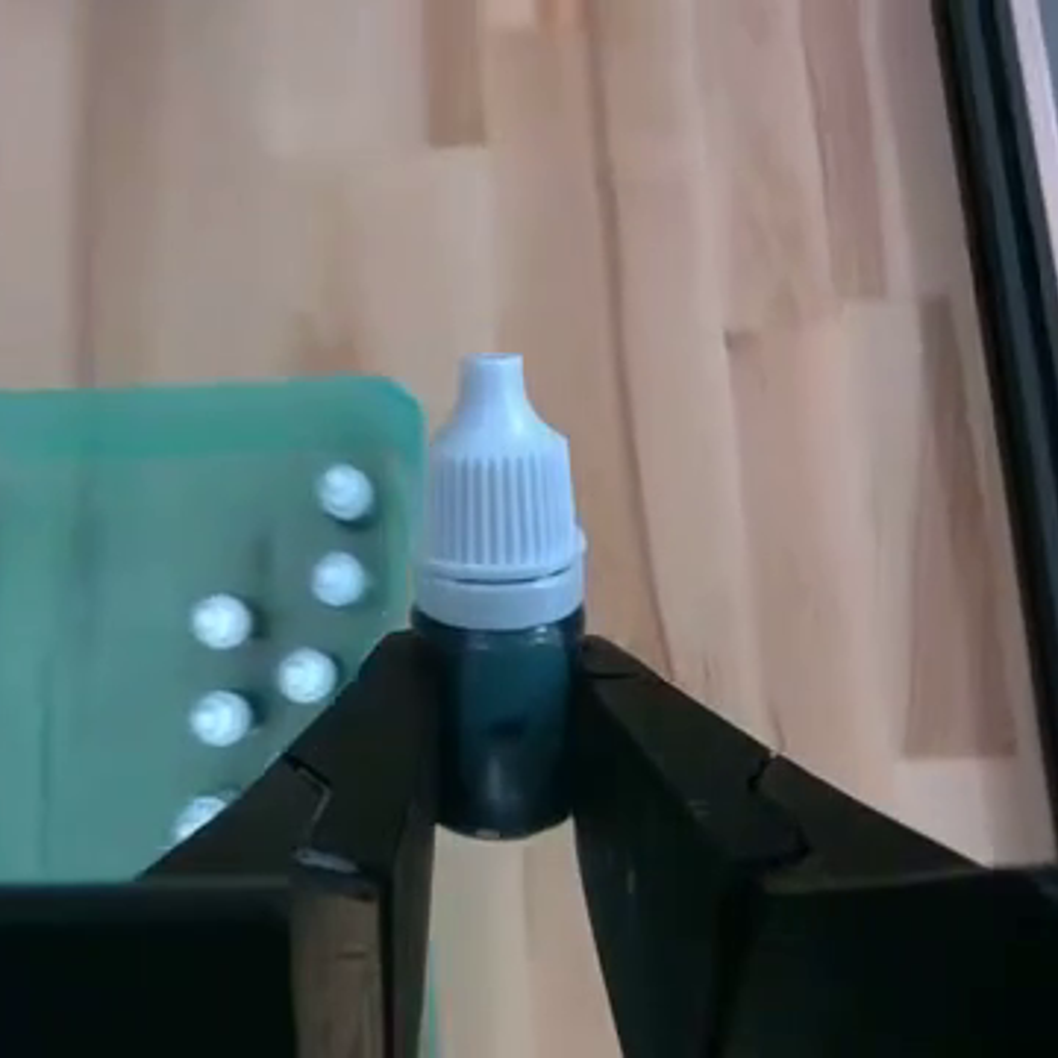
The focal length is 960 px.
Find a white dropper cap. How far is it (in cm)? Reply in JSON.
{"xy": [504, 542], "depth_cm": 9.0}
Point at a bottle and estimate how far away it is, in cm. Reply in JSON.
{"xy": [498, 615], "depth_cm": 9.0}
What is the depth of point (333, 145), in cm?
39.1
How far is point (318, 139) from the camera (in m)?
0.392
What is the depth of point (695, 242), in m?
0.374
